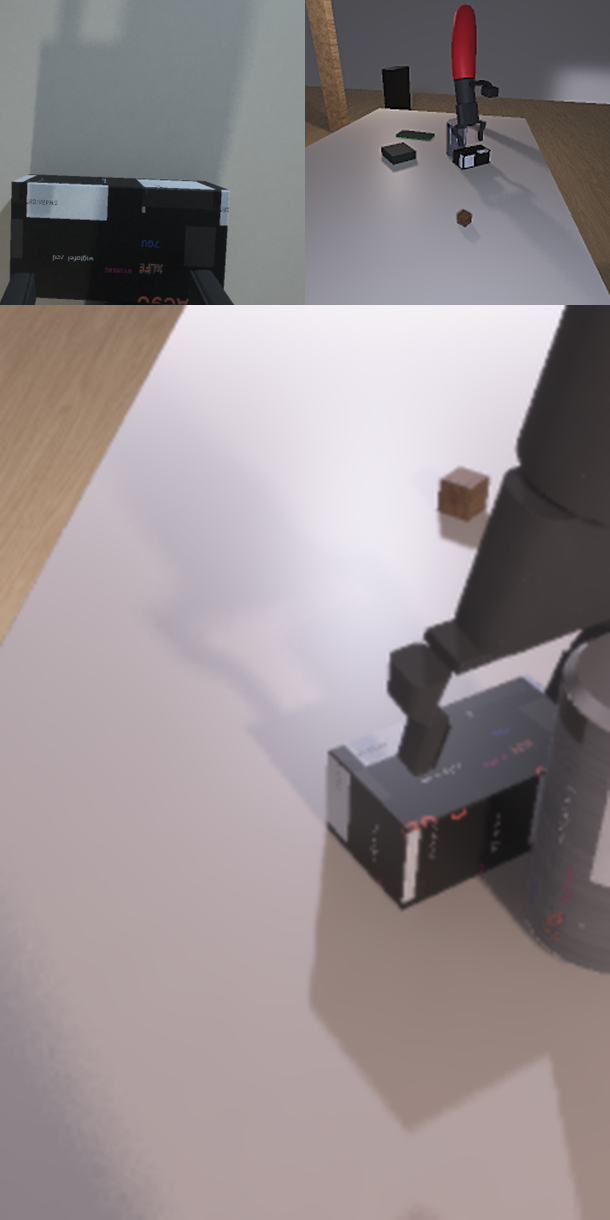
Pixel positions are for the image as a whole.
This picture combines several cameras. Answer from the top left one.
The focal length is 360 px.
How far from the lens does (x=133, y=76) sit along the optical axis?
0.220 metres

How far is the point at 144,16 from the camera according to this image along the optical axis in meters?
0.220

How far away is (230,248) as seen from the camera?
230mm

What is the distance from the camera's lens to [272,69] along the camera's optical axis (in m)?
0.231

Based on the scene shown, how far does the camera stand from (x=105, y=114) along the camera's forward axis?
0.715 feet

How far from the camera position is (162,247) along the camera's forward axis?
0.179 m

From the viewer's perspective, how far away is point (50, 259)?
6.75 inches

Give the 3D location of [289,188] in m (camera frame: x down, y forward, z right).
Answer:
(0.022, 0.234, 0.080)

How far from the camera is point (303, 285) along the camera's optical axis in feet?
0.779

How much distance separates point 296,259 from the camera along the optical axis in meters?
0.236
